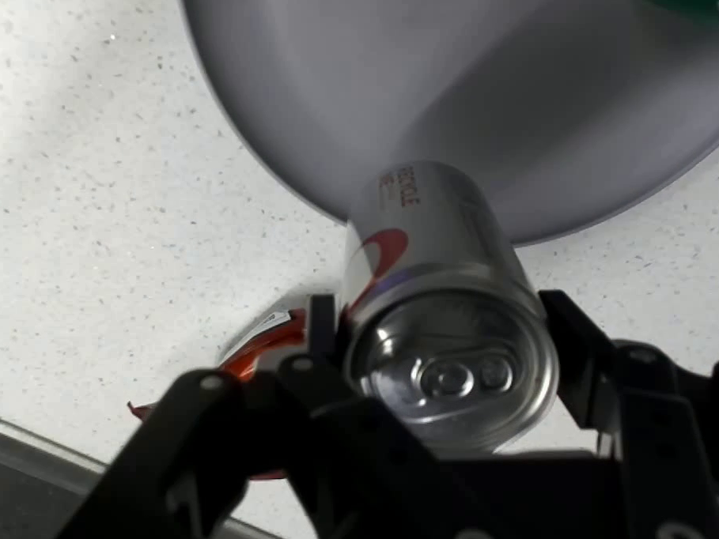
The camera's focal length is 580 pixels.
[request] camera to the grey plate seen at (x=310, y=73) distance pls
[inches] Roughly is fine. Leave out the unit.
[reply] 10
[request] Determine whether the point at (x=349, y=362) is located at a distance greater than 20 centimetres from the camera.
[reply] nope
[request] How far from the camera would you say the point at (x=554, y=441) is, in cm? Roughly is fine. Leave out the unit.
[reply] 43
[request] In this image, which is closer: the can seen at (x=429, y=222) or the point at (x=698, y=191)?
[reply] can seen at (x=429, y=222)
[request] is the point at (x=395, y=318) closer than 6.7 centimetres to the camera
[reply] nope
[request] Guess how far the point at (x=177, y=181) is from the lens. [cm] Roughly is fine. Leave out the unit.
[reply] 29
